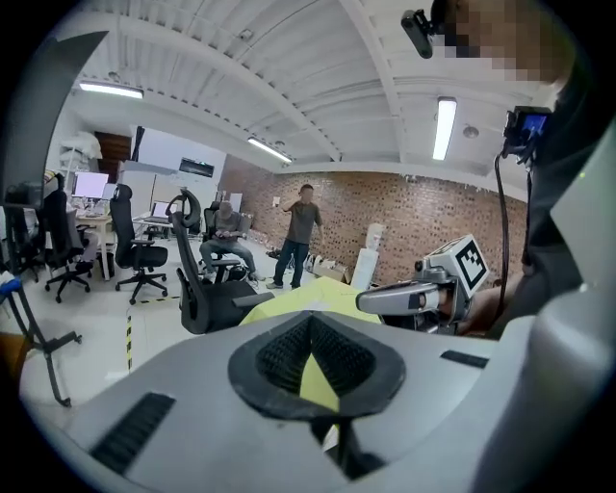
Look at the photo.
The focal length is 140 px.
Operator: How far would I have to move to get from the spot at pixel (243, 132) to the spot at pixel (335, 138) in a straight line (metres)? No need to be exact. Reply in plain English.
Robot: Going straight from the spot at pixel (243, 132) to the spot at pixel (335, 138) covers 2.2 m.
Operator: ok so the spot at pixel (396, 150) and the spot at pixel (243, 132), which one is further away from the camera in this shot
Reply in plain English.
Robot: Of the two, the spot at pixel (396, 150) and the spot at pixel (243, 132), the farther is the spot at pixel (243, 132).
Operator: What is the direct line distance between the spot at pixel (328, 221) and the spot at pixel (396, 150) (metres)? No need to be exact. Reply in plain English.
Robot: Measured point to point, the spot at pixel (328, 221) and the spot at pixel (396, 150) are 2.2 m apart.
Operator: what is distance of the spot at pixel (328, 221) to the camera
(in metres) No need to be exact. Reply in plain English.
Robot: The depth of the spot at pixel (328, 221) is 3.4 m.
